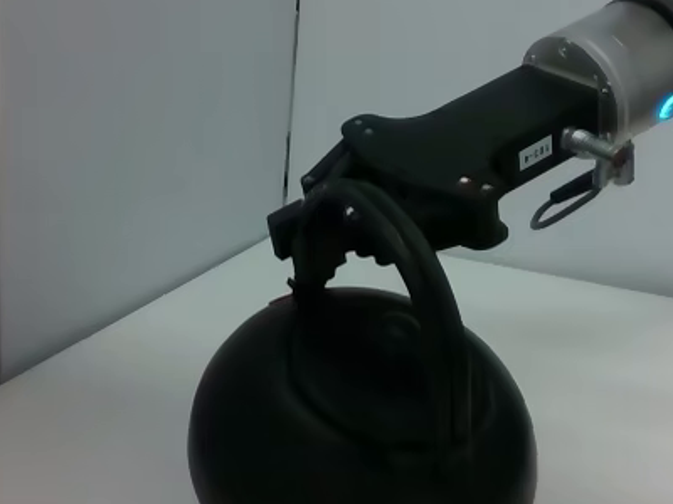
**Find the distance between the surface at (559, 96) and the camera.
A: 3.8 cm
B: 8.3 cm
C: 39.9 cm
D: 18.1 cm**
C

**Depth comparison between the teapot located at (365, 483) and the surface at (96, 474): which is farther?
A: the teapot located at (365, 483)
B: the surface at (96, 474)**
B

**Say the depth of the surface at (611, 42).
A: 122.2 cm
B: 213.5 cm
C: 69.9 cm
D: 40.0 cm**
D

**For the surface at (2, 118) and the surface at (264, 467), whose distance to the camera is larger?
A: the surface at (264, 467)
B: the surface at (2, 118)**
B

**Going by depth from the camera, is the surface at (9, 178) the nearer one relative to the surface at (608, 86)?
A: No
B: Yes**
A

